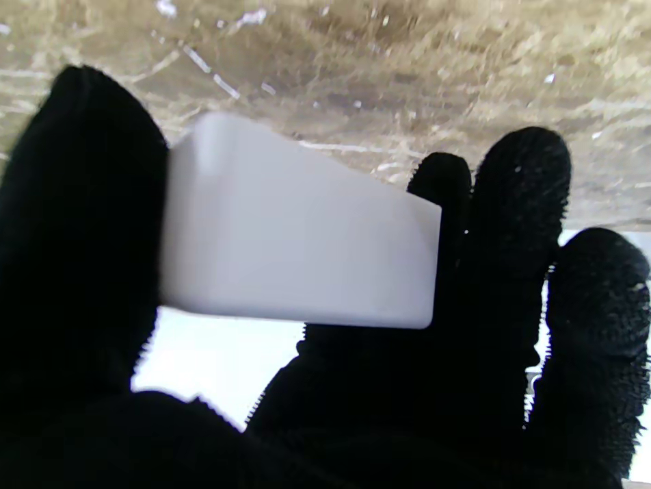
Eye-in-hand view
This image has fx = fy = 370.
Input: Is point [377, 139] nearer than 110 millimeters to the camera or not? Answer yes or no.
Output: no
Input: Could you estimate how far point [373, 170] is from the camera?
Output: 307 millimeters
Input: Identify whichever of point [23, 46] and point [622, 210] lies farther from the camera.
Output: point [622, 210]
Input: How far is it from point [596, 196] over to point [316, 312]?
Output: 380 millimeters
Input: Which one is more distant from the lens: point [622, 67] or point [596, 196]?
Output: point [596, 196]
Input: Determine the distance from point [622, 210] to point [23, 46].
Output: 498 millimeters
